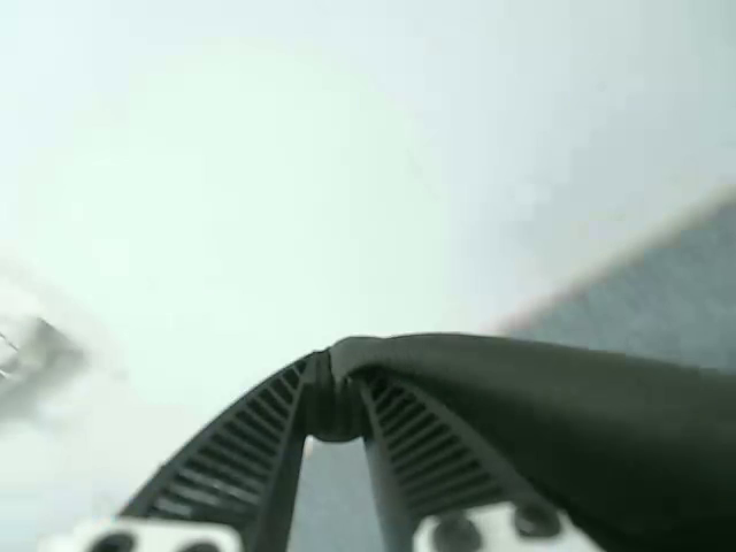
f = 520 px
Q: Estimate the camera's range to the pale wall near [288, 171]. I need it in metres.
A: 0.423 metres.
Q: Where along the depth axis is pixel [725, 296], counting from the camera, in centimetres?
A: 38.5 centimetres.
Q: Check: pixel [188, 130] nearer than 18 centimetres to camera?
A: No.
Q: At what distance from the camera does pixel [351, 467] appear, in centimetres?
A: 49.5 centimetres.
